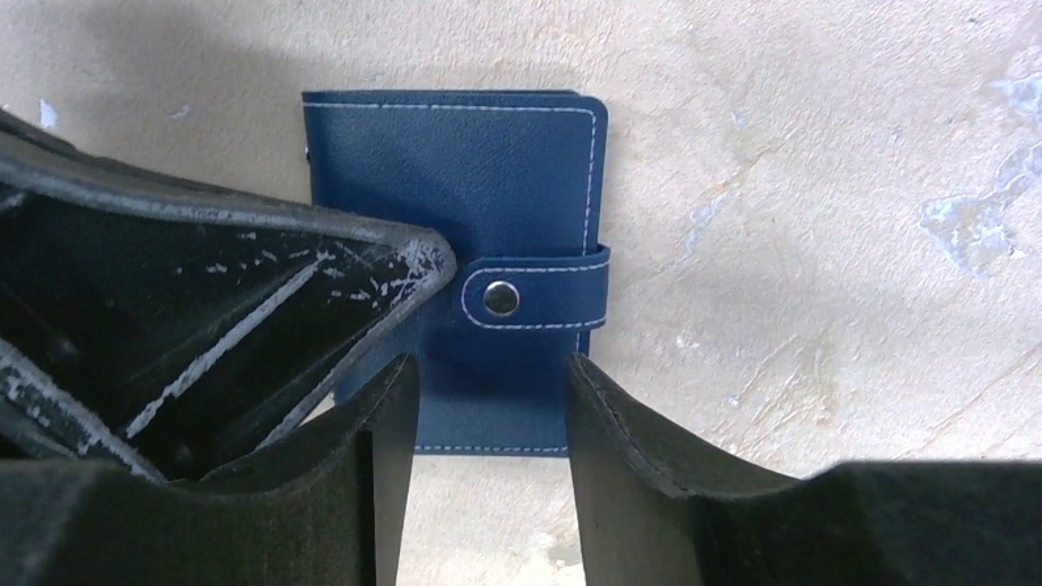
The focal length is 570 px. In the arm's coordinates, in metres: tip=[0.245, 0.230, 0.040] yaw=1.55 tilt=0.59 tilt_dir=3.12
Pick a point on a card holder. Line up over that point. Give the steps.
Card holder: pixel (468, 163)
Going straight down, the gripper lands at: (491, 353)
Gap right in the picture ≈ -0.005 m
Gap up in the picture ≈ 0.051 m
Picture right, in the arm's axes = (cos(yaw), sin(yaw)) = (cos(1.55), sin(1.55)) = (0.021, 1.000)
Picture up, in the arm's axes = (-sin(yaw), cos(yaw)) = (-1.000, 0.021)
Move = gap right × picture right + gap up × picture up = -0.005 × (0.021, 1.000) + 0.051 × (-1.000, 0.021) = (-0.051, -0.004) m
Goal = tip + move = (0.245, 0.230) + (-0.051, -0.004) = (0.194, 0.226) m
Length of the move = √((-0.051)² + (-0.004)²) = 0.051 m
Lined up already (within 0.02 m)? 0.051 ≥ 0.02, so no
